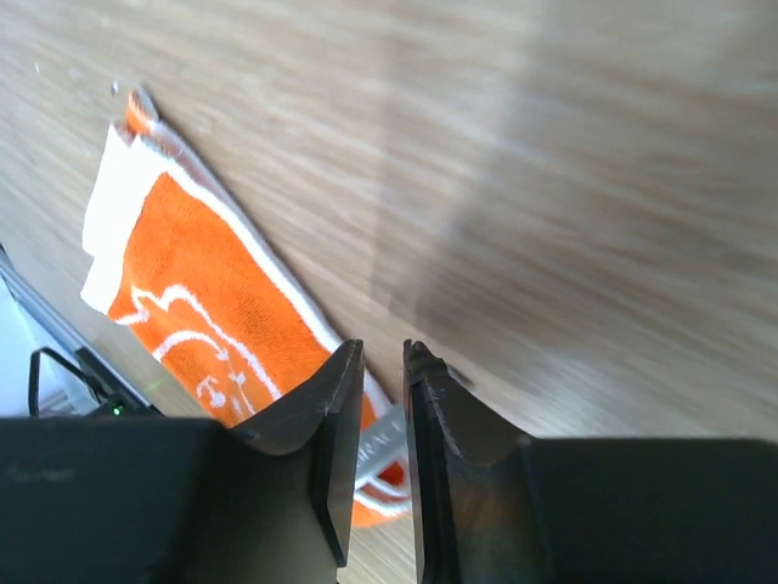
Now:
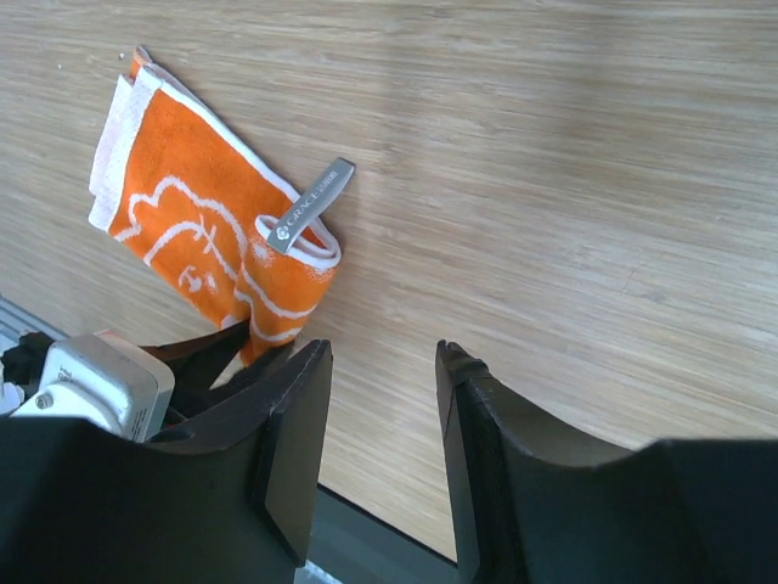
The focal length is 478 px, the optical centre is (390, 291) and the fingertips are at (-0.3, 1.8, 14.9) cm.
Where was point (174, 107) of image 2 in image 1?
[188, 202]
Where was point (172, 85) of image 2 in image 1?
[185, 169]
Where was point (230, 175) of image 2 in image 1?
[268, 321]
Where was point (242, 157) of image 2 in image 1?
[288, 301]
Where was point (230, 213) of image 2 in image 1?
[266, 374]
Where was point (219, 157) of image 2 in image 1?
[253, 290]
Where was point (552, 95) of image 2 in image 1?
out of view
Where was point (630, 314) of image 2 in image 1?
out of view
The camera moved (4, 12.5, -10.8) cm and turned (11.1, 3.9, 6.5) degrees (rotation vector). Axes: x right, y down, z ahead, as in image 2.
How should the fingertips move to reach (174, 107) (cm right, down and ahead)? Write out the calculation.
Same point in image 1: (188, 202)
Lens distortion: small
Corrected for the turn = (188, 202) rotated by (-11.1, -3.9, -6.5) degrees = (148, 320)
Parallax in y = 320 - 107 = 213 px
Pixels from centre = 320 - 291 = 29 px
Depth = (focal length * move down - pixels from centre * move ahead) / parallax = (478 * 12.5 - 29 * (-10.8)) / 213 = (5975 - (-313.2)) / 213 = 6288.2 / 213 = 29.5 cm
Right of the camera: about -13.5 cm
Down from the camera: about -11.5 cm
Offset = (right, down, depth) - fingertips = (-13.5, -11.5, 29.5) - (-0.3, 1.8, 14.9) = (-13.2, -13.3, 14.6) cm
Would the fingertips close on that exact spot? no
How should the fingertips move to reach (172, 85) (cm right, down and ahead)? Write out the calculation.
Same point in image 1: (185, 169)
Lens distortion: small
Corrected for the turn = (185, 169) rotated by (-11.1, -3.9, -6.5) degrees = (144, 287)
Parallax in y = 287 - 85 = 202 px
Pixels from centre = 287 - 291 = -4 px
Depth = (focal length * move down - pixels from centre * move ahead) / parallax = (478 * 12.5 - (-4) * (-10.8)) / 202 = (5975 - 43.2) / 202 = 5931.8 / 202 = 29.4 cm
Right of the camera: about -13.6 cm
Down from the camera: about -12.8 cm
Offset = (right, down, depth) - fingertips = (-13.6, -12.8, 29.4) - (-0.3, 1.8, 14.9) = (-13.3, -14.6, 14.5) cm
Would the fingertips close on that exact spot? no
